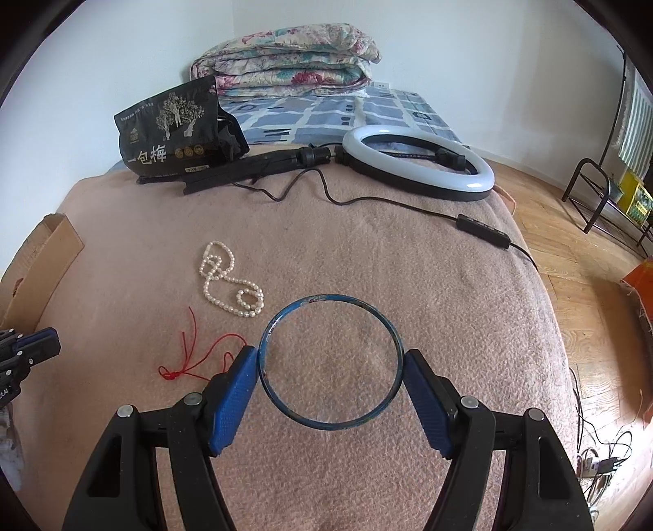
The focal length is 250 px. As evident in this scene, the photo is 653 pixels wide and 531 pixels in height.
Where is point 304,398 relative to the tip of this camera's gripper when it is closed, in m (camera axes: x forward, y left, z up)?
(0.016, 0.016, -0.035)

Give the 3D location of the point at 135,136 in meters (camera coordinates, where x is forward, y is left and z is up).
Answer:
(0.268, 0.319, 0.244)

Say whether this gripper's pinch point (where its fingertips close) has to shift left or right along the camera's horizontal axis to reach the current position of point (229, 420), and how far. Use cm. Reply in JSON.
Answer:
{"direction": "left", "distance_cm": 3.6}

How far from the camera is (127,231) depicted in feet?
0.84

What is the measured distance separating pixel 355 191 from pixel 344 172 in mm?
52

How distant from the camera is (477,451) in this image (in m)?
0.05

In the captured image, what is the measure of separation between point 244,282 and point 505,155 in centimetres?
171.3

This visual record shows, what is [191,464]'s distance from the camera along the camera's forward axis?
4.5 cm

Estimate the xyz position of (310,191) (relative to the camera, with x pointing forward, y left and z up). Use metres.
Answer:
(0.286, 0.021, 0.110)

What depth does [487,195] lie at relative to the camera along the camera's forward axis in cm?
29.6

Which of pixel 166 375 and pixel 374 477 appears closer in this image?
pixel 374 477

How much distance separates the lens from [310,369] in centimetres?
15.7

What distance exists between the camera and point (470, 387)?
0.475 ft

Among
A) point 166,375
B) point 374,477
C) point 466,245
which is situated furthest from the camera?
point 466,245

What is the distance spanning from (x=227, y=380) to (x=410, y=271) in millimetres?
172

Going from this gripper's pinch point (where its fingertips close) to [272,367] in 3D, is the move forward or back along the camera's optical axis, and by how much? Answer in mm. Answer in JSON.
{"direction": "forward", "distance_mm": 28}

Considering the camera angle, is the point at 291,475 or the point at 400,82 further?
the point at 400,82

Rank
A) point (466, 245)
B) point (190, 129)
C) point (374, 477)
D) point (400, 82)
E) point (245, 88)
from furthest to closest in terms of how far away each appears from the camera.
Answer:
point (400, 82), point (245, 88), point (190, 129), point (466, 245), point (374, 477)

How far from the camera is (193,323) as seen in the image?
0.18 metres

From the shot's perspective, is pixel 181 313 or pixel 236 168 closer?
pixel 181 313

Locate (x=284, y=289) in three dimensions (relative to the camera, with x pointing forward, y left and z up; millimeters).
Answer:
(197, 35, -5)

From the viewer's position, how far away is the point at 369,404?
0.14 metres

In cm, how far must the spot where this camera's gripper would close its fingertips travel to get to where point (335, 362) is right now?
3.5

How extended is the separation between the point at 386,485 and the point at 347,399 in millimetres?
62

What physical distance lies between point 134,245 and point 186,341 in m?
0.17

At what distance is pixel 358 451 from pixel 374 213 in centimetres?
22.3

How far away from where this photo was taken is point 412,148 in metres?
0.40
